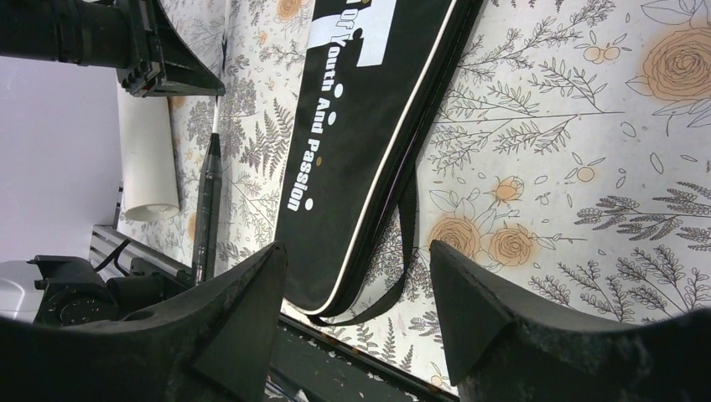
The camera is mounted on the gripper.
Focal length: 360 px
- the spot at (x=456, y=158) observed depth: 27.5 centimetres.
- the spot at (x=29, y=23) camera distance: 29.7 centimetres.
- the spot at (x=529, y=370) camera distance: 6.1 centimetres.
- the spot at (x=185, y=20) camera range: 55.0 centimetres.
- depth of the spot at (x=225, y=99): 46.6 centimetres.
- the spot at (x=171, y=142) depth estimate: 53.7 centimetres.
